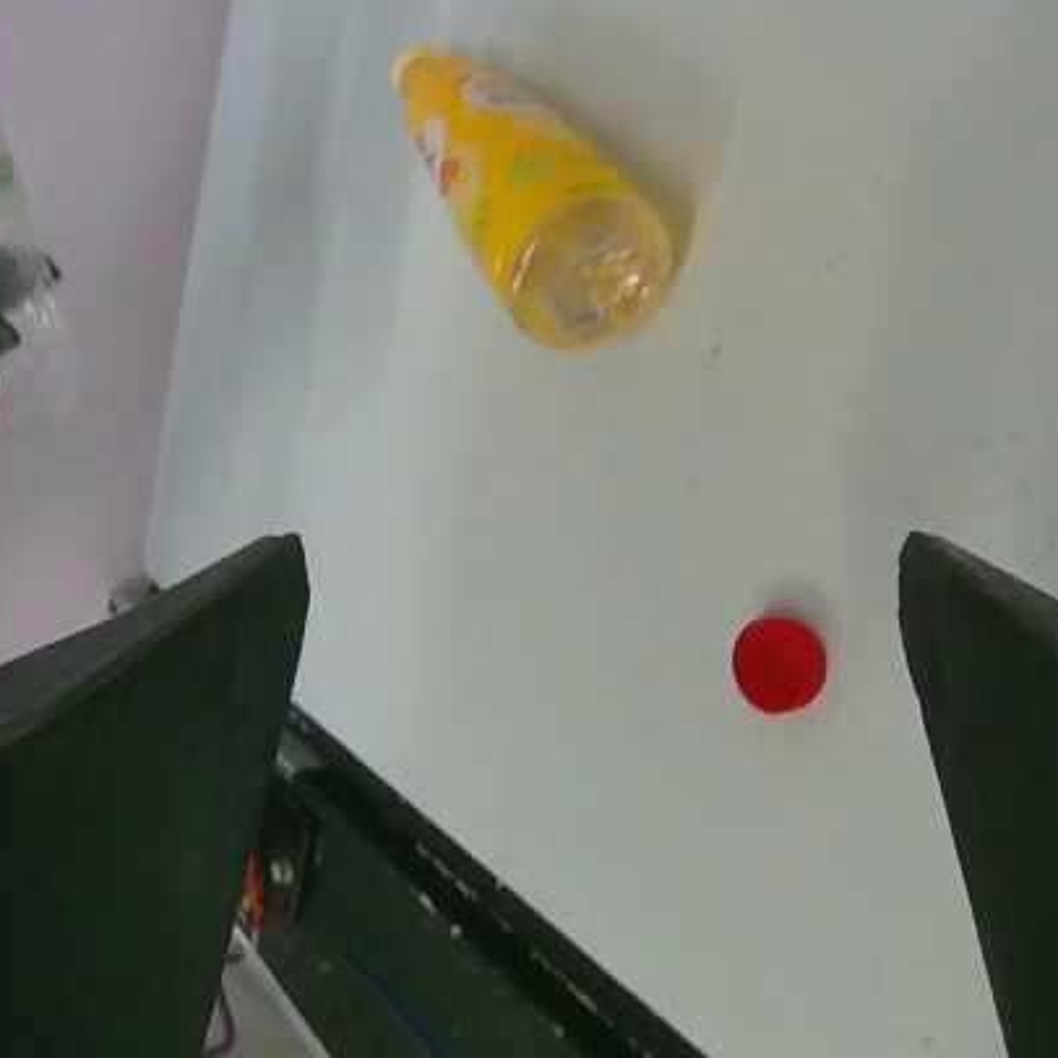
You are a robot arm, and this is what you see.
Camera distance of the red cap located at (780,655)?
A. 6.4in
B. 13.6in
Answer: B.
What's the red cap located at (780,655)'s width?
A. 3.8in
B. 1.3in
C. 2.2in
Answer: B.
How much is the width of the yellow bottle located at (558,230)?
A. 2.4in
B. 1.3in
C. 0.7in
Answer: A.
